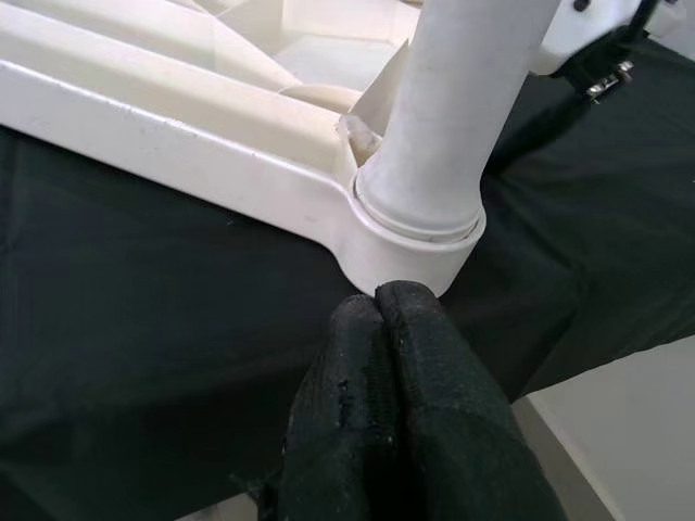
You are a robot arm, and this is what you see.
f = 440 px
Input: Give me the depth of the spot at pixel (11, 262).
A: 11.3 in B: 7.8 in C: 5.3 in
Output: B
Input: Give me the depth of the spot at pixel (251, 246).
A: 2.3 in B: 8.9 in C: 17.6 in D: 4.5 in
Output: B
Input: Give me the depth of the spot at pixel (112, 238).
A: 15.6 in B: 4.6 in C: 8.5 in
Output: C
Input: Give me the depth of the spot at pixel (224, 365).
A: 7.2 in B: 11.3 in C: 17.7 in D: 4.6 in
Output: A
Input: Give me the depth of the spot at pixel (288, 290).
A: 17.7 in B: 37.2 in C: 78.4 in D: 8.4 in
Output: D
